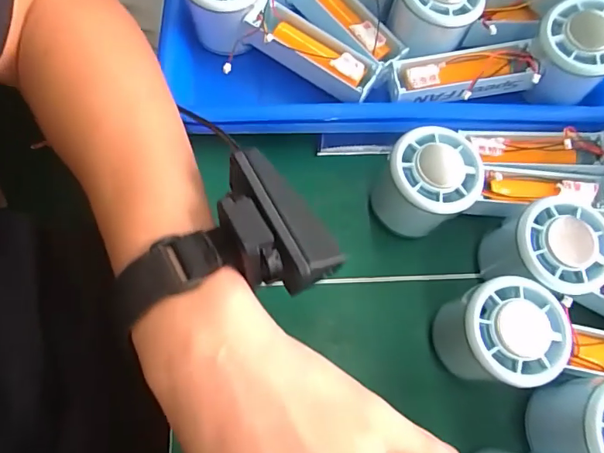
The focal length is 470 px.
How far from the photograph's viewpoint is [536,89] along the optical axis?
335 mm

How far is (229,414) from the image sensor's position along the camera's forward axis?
18.6 cm

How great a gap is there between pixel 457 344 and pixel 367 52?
0.669 ft

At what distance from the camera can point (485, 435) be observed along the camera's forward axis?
286 mm

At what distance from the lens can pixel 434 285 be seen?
1.053 ft

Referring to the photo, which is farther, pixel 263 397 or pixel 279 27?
pixel 279 27

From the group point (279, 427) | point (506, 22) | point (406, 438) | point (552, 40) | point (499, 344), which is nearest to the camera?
point (279, 427)

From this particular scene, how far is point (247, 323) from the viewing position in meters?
0.200

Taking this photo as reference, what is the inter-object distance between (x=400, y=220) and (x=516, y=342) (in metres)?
0.108

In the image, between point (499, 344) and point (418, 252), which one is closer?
point (499, 344)

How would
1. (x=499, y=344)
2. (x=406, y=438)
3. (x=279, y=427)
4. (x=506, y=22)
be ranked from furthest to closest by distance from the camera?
(x=506, y=22)
(x=499, y=344)
(x=406, y=438)
(x=279, y=427)

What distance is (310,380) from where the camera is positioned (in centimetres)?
19.8

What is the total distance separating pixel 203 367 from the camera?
0.624 feet

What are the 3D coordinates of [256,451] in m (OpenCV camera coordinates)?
(-0.018, 0.087, 0.182)

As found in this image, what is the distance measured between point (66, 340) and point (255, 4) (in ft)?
0.970

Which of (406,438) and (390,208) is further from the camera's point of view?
(390,208)

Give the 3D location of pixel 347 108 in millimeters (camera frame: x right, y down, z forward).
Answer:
(31, -82, 321)

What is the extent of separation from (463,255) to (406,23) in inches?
6.65

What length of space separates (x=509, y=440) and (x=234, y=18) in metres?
0.322

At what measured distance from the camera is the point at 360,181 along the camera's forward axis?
34.6 centimetres

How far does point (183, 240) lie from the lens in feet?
0.677

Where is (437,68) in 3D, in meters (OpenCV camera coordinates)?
(0.093, -0.109, 0.321)

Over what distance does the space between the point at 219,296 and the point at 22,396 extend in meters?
0.240
